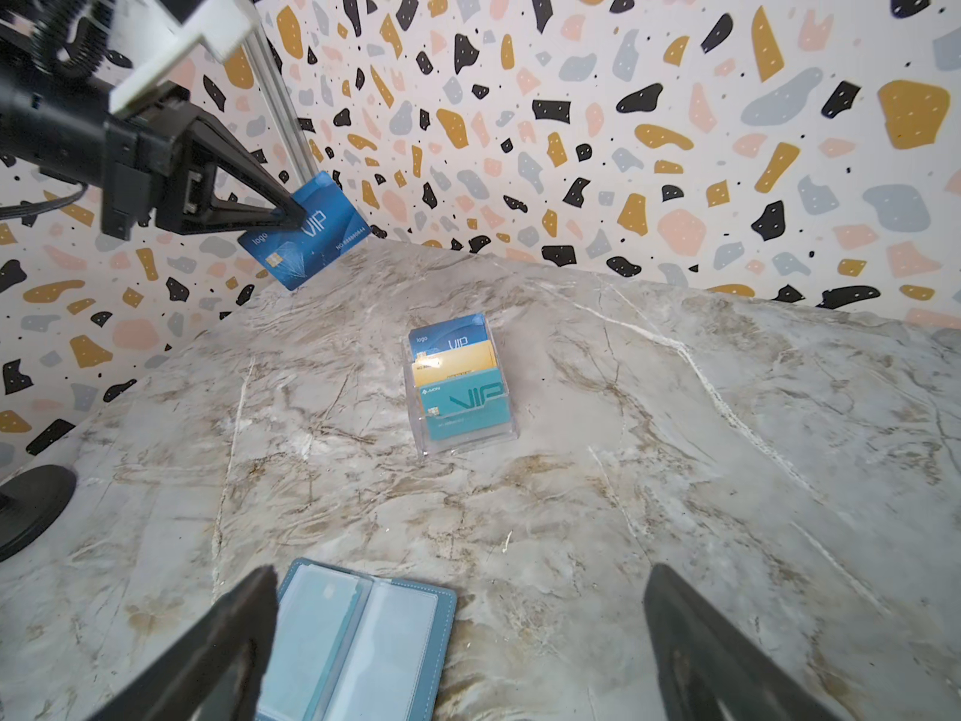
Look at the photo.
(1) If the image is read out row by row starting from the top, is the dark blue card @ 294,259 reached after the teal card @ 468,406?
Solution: no
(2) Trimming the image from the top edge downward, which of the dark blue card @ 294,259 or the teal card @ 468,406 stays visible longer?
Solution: the teal card
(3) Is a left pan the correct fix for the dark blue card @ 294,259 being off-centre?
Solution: yes
